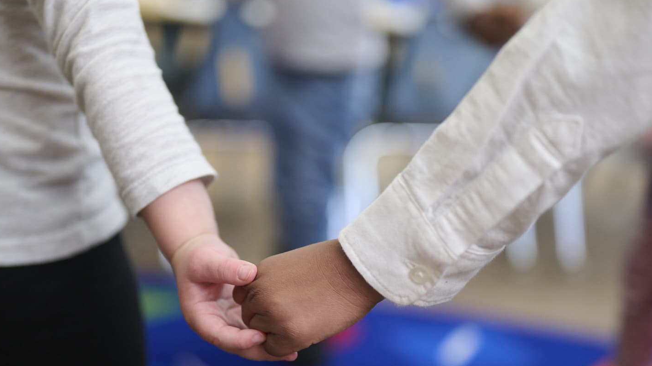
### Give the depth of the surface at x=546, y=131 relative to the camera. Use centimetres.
76.2 cm

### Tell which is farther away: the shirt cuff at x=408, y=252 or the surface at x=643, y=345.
the surface at x=643, y=345

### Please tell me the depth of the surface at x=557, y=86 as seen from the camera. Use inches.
29.8 in

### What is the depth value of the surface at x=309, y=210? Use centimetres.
172.9 cm

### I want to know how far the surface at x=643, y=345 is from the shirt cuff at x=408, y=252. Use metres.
0.666 m

